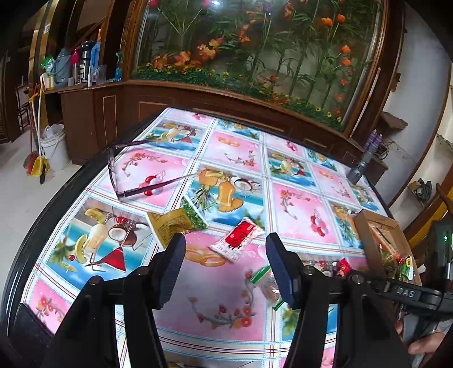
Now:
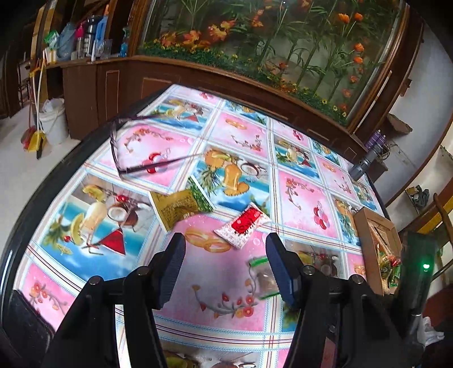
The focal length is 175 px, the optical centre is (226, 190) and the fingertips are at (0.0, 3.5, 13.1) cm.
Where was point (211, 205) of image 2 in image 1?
[205, 222]
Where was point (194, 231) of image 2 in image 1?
[190, 247]
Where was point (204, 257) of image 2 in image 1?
[200, 271]
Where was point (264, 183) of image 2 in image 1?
[258, 196]
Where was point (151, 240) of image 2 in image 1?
[150, 257]
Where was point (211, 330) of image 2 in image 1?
[209, 340]
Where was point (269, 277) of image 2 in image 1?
[267, 288]
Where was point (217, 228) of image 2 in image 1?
[212, 244]
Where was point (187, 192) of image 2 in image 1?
[180, 211]
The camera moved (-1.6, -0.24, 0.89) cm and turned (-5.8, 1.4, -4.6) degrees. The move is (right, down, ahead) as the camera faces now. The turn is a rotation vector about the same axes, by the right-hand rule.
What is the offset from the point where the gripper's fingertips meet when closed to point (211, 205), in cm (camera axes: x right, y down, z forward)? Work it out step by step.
In image 1: (205, 222)
Lens distortion: small
With the camera's turn undone = (205, 222) rotated by (5.8, -1.4, 4.6) degrees = (199, 202)
Parallax in x = 199 − 211 = -12 px
Pixels from centre = 199 − 226 = -27 px
Depth = (focal length × move right − pixels from centre × move ahead) ÷ parallax = (175 × (-1.6) − (-27) × 0.89) ÷ (-12) = (-280 − (-24.03)) ÷ (-12) = -255.97 ÷ (-12) = 21.3 cm
Right of the camera = (x − centre x) × depth ÷ focal length = (211 − 226) × 21.3 ÷ 175 = -1.8 cm
Down from the camera = (y − centre y) × depth ÷ focal length = (205 − 190) × 21.3 ÷ 175 = 1.8 cm
From the fingertips = (right, down, depth) − fingertips = (-1.8, 1.8, 21.3) − (0.0, 3.5, 13.1) = (-1.8, -1.7, 8.2) cm
Would the fingertips close on that exact spot? no
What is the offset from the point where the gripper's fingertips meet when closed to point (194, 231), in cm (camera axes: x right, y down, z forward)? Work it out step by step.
In image 1: (190, 247)
Lens distortion: too large to triangulate
Depth ≈ 19.4 cm
Right of the camera ≈ -3.6 cm
Down from the camera ≈ 4.7 cm
From the fingertips = (right, down, depth) − fingertips = (-3.6, 4.7, 19.4) − (0.0, 3.5, 13.1) = (-3.6, 1.2, 6.3) cm
Would the fingertips close on that exact spot? no
